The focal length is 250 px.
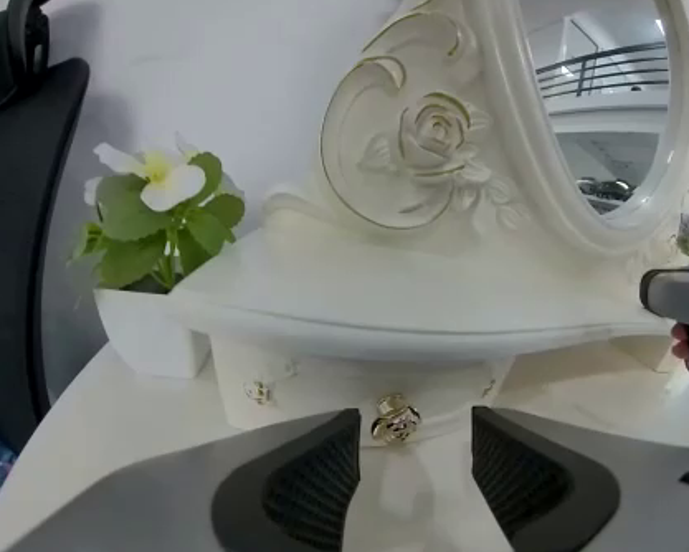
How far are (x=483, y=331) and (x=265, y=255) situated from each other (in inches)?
4.82

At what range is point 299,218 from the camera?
0.198 m

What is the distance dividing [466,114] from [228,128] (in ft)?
0.745

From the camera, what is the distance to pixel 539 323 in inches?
4.18

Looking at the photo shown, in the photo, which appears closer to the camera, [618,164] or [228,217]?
[228,217]

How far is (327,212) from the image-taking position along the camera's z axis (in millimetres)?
194

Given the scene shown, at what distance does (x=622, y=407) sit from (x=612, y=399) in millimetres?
15

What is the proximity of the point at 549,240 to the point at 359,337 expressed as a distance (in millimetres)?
261

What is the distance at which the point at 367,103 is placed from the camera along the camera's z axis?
0.163 m

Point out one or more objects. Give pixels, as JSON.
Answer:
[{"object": "oval mirror", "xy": [598, 40]}, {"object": "gold knob", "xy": [395, 420]}]

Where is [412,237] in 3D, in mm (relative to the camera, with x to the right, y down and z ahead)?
(57, -34, 206)

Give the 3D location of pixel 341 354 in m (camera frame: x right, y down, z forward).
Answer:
(-0.002, 0.027, 0.085)

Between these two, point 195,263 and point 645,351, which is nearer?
point 195,263

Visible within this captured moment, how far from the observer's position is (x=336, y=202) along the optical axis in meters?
0.190

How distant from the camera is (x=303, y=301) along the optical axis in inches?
3.90

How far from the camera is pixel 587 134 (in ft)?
6.553

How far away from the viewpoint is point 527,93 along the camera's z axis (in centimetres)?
14.6
